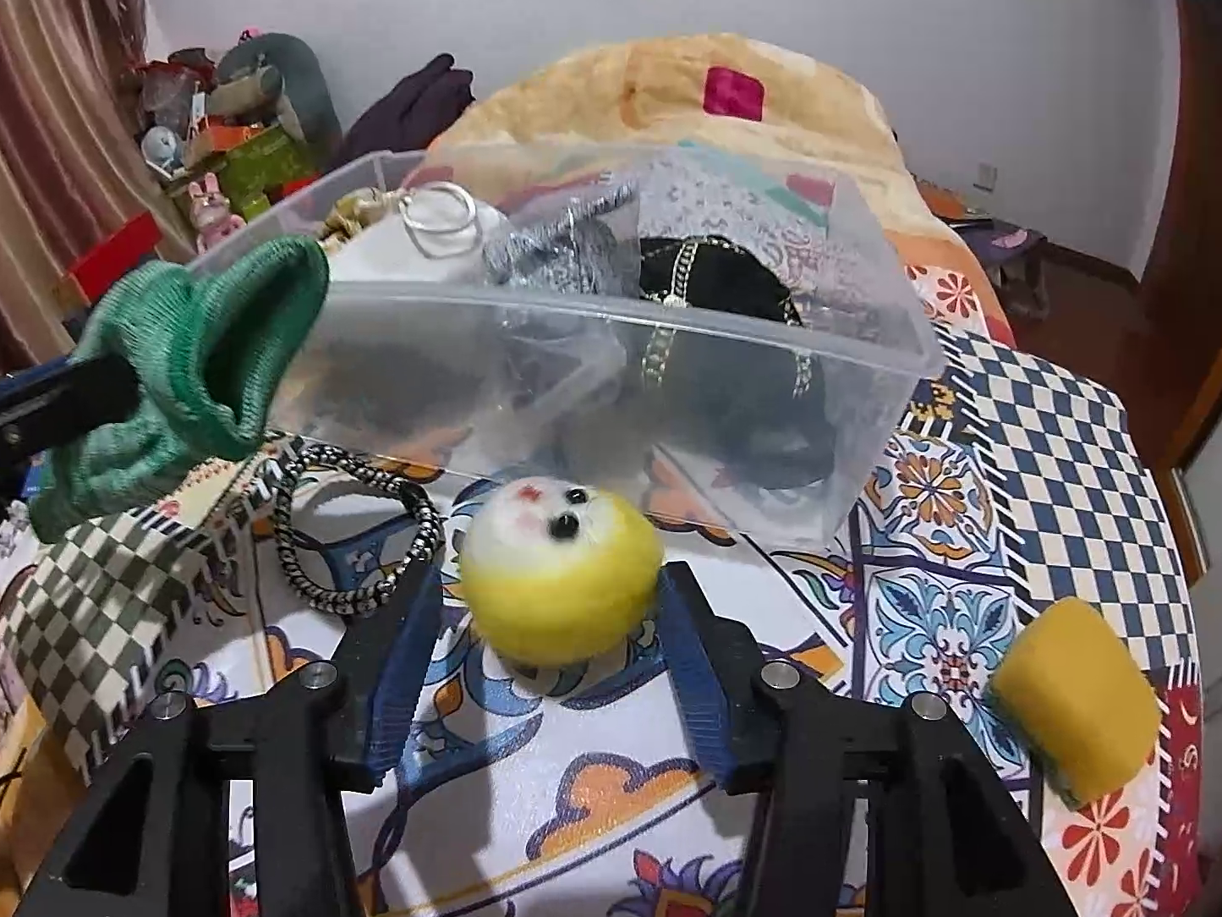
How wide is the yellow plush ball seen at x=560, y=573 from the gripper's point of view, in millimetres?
About 45 mm across.
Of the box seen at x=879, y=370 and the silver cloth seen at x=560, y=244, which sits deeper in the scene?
The silver cloth lies farther out.
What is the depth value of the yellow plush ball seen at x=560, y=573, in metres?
It's roughly 0.106 m from the lens.
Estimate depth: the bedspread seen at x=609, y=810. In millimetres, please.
Approximately 99 mm.
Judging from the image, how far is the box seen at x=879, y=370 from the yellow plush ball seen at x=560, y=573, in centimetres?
Close to 7.9 cm.
